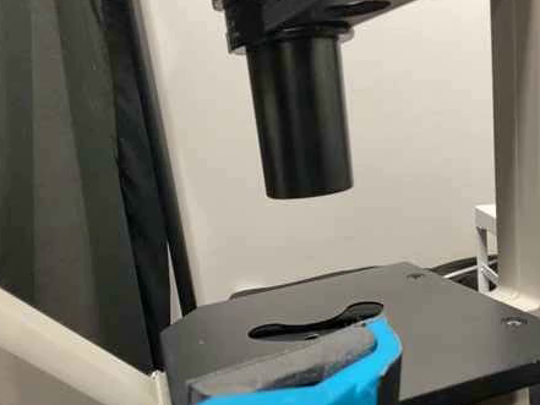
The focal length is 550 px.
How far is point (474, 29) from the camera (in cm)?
89.3
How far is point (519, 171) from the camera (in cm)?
31.1
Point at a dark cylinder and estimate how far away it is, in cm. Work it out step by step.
Location: (294, 70)
Endpoints: (291, 37), (313, 196)
Apparent size = sqrt((313 - 291)**2 + (196 - 37)**2) = 161 px
True size ~ 6.9 cm
Depth = focal length * true size / apparent size = 550 * 6.9 / 161 = 23.6 cm
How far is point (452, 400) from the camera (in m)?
0.224
